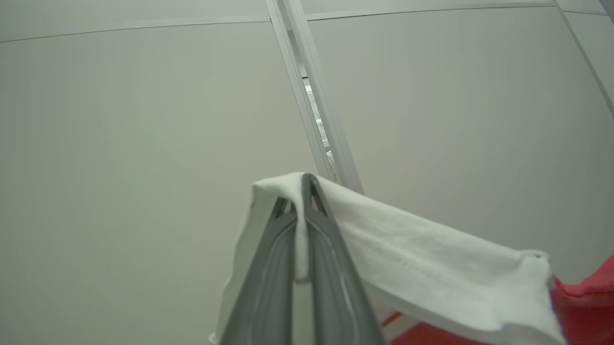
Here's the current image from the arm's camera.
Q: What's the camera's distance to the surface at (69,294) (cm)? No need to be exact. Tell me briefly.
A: I'd estimate 33 centimeters.
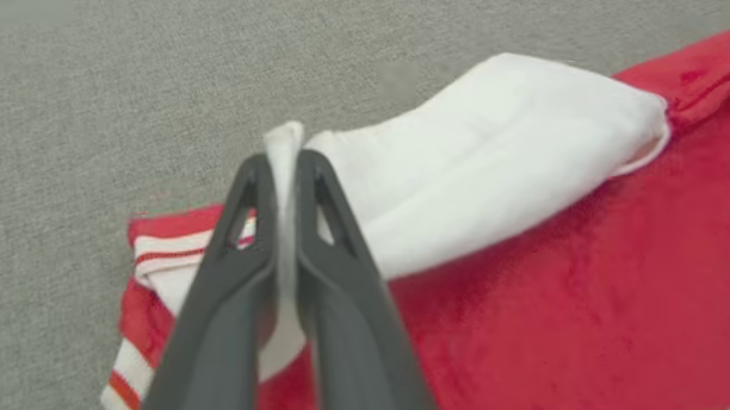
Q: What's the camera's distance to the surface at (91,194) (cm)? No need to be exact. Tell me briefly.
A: I'd estimate 21 centimeters.
